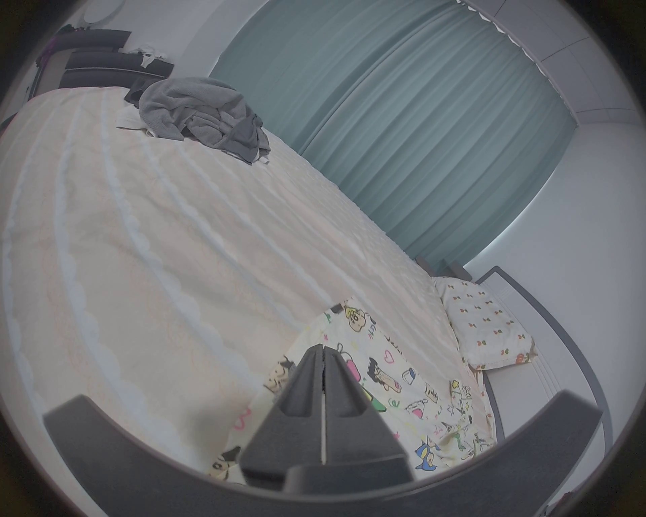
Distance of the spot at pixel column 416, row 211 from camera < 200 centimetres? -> Yep
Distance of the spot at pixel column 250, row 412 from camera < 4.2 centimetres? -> Nope
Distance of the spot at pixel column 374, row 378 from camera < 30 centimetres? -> Yep
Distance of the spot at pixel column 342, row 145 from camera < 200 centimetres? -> Yep
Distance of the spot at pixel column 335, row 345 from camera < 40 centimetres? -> Yep
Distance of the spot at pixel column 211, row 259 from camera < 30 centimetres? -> Yep
